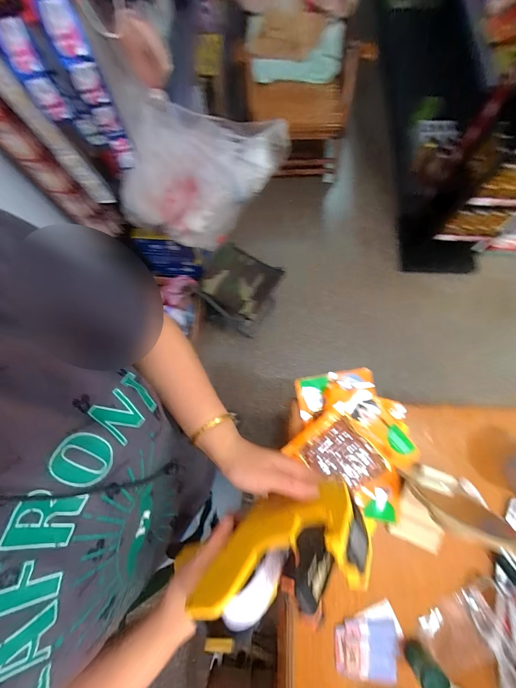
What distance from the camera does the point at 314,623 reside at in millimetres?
211

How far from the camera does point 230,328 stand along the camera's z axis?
1.364 m

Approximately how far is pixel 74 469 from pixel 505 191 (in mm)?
1442

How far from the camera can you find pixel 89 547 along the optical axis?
0.204 meters

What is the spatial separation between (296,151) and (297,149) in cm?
1.4

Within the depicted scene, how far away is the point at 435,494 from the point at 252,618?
422mm

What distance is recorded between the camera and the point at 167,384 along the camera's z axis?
0.352 metres

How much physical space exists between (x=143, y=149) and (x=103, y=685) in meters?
0.840

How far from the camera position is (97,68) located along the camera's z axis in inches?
18.24

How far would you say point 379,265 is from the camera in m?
1.477

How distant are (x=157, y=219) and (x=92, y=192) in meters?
0.164

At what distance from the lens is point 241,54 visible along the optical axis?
1163mm

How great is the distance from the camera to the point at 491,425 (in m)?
0.570

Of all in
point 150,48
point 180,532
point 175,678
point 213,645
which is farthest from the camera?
point 175,678

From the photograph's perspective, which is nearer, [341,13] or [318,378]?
[318,378]

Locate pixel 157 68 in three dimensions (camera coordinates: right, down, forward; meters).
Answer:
(-0.255, -0.702, 0.708)

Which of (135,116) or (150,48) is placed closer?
(135,116)

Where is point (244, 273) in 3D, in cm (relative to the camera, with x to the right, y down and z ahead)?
(-5.3, -28.8, 113.7)

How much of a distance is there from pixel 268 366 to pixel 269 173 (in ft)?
2.771

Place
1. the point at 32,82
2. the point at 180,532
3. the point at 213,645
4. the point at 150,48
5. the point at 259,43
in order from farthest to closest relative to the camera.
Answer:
the point at 259,43 → the point at 150,48 → the point at 32,82 → the point at 180,532 → the point at 213,645

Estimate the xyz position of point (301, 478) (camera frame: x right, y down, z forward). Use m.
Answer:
(0.046, 0.143, 0.296)

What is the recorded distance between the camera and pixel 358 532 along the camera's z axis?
24.0cm

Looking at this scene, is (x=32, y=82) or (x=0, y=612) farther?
(x=32, y=82)
